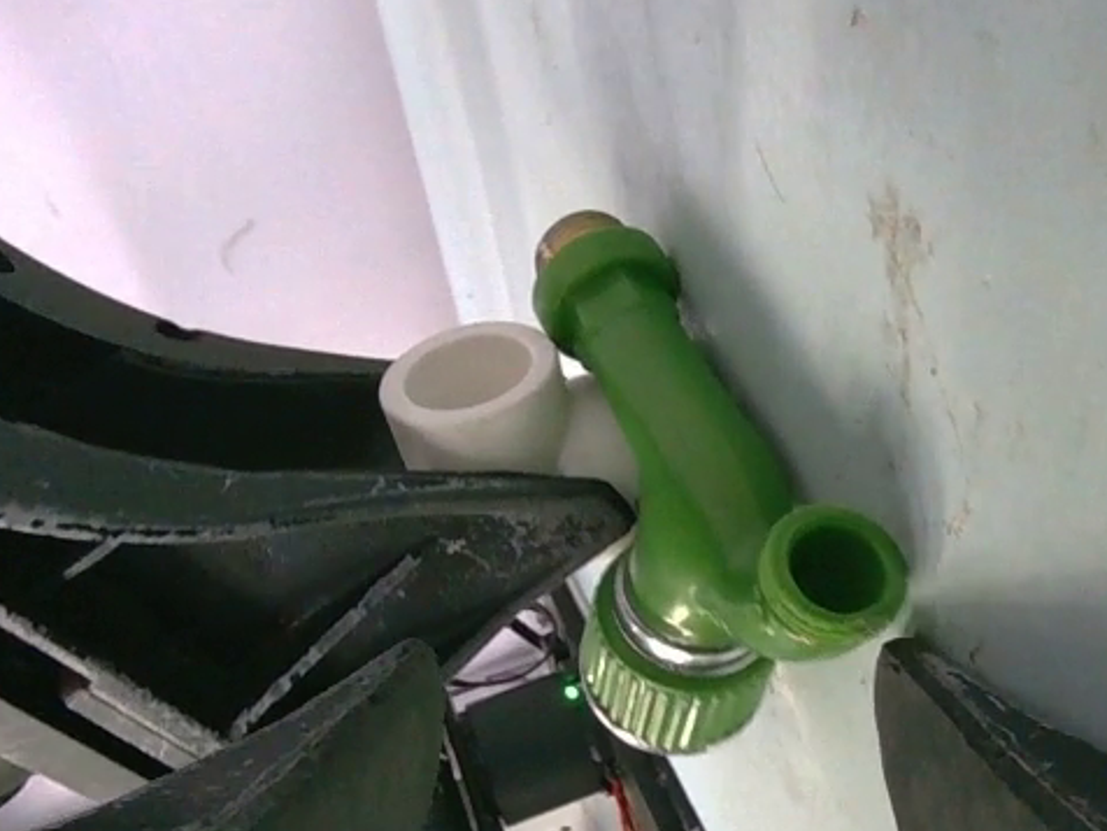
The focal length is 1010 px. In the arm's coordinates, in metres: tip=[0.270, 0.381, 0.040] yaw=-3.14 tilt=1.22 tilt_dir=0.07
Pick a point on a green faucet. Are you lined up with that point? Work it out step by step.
Green faucet: at (752, 583)
Spot straight below the gripper: (734, 631)
Offset right in the picture ≈ -0.002 m
Offset up in the picture ≈ 0.009 m
Picture right, in the arm's axes = (cos(yaw), sin(yaw)) = (cos(-3.14), sin(-3.14)) = (-1.000, -0.002)
Picture up, in the arm's axes = (-sin(yaw), cos(yaw)) = (0.002, -1.000)
Move = offset right · picture right + offset up · picture up = -0.002 · (-1.000, -0.002) + 0.009 · (0.002, -1.000) = (0.002, -0.009) m
New position = tip + move = (0.270, 0.381) + (0.002, -0.009) = (0.272, 0.372) m
Length of the move = √(0.002² + (-0.009)²) = 0.009 m
Lined up (within 0.02 m)? 0.009 < 0.02, so yes
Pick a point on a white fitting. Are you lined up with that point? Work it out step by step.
White fitting: at (484, 408)
Spot straight below the gripper: (734, 631)
Offset right in the picture ≈ -0.055 m
Offset up in the picture ≈ 0.003 m
Picture right, in the arm's axes = (cos(yaw), sin(yaw)) = (cos(-3.14), sin(-3.14)) = (-1.000, -0.002)
Picture up, in the arm's axes = (-sin(yaw), cos(yaw)) = (0.002, -1.000)
Move = offset right · picture right + offset up · picture up = -0.055 · (-1.000, -0.002) + 0.003 · (0.002, -1.000) = (0.055, -0.003) m
New position = tip + move = (0.270, 0.381) + (0.055, -0.003) = (0.325, 0.378) m
Length of the move = √(0.055² + (-0.003)²) = 0.055 m
Lined up (within 0.02 m)? 0.055 ≥ 0.02, so no
